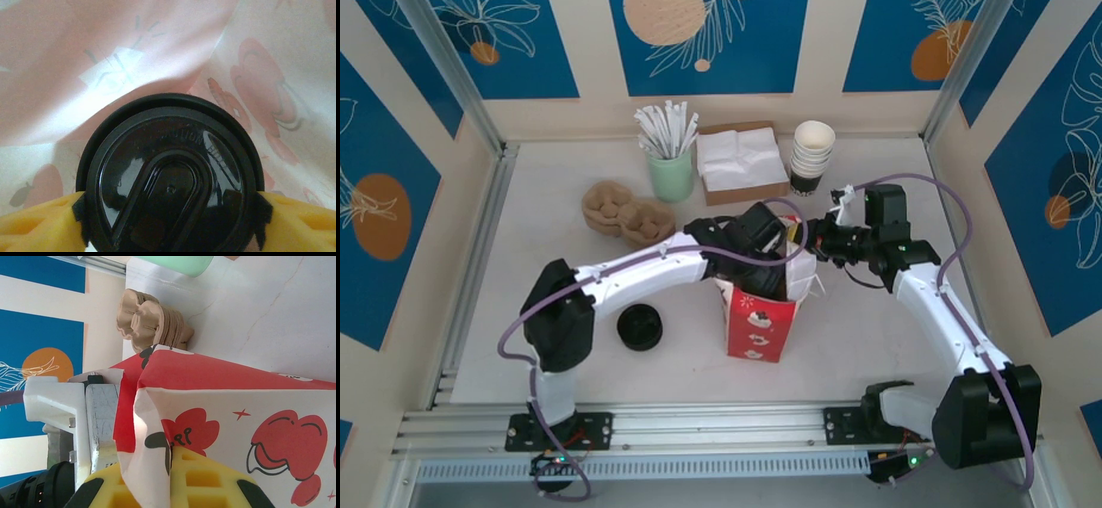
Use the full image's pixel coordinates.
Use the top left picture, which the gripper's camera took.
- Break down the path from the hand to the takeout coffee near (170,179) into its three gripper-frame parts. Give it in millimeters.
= left by 0, up by 9 and forward by 5
